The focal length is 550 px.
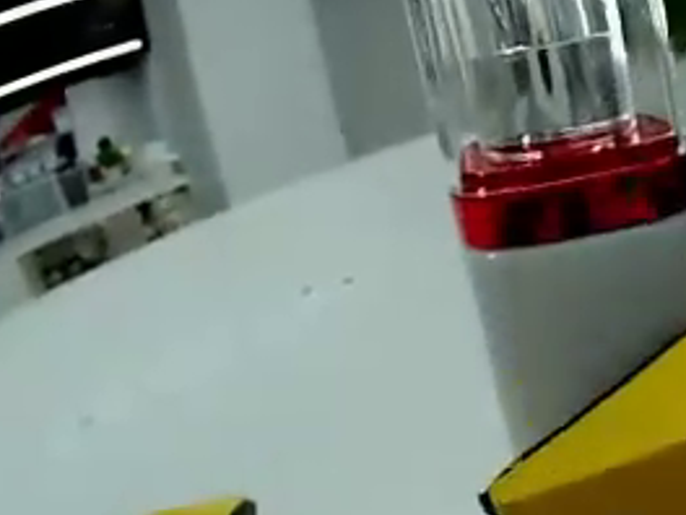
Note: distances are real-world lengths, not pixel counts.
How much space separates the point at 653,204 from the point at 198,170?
2.845 meters

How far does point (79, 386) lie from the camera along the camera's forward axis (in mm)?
397

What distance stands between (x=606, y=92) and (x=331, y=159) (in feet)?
9.060

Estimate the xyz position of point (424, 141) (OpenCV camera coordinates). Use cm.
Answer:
(15.9, -23.0, 107.3)

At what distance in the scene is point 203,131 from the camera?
2.523 metres

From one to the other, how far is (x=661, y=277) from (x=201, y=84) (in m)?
2.572

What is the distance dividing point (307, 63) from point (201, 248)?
2139mm

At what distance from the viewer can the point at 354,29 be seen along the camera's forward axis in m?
3.367

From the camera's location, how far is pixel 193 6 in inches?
91.55

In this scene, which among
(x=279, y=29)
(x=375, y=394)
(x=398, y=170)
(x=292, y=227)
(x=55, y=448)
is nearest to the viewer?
(x=375, y=394)

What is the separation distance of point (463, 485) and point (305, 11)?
2746 millimetres

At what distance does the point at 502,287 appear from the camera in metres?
0.096

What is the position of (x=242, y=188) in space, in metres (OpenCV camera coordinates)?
(-0.484, -0.322, 2.597)

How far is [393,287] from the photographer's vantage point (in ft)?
1.304

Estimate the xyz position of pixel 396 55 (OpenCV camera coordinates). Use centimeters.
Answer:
(28.5, -120.0, 313.7)

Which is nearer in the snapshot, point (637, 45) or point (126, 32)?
point (637, 45)

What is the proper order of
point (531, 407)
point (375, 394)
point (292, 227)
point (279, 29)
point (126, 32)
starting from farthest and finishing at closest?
point (126, 32)
point (279, 29)
point (292, 227)
point (375, 394)
point (531, 407)

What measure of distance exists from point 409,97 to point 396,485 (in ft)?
10.451

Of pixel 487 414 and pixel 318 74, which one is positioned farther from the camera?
pixel 318 74

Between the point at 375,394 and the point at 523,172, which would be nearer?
the point at 523,172

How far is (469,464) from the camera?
19.9 centimetres

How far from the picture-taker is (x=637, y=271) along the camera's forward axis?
85 mm

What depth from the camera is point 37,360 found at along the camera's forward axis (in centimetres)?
49.2
